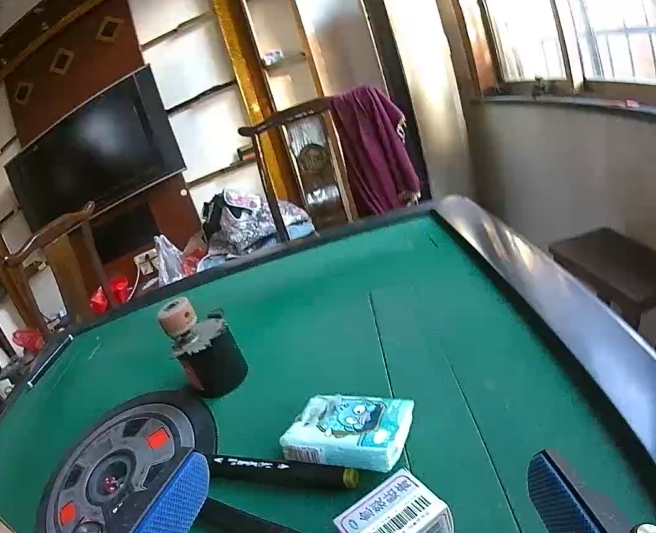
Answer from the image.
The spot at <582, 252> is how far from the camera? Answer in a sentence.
Seen from the camera, the spot at <582, 252> lies at a depth of 0.901 m.
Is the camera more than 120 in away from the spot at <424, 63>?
no
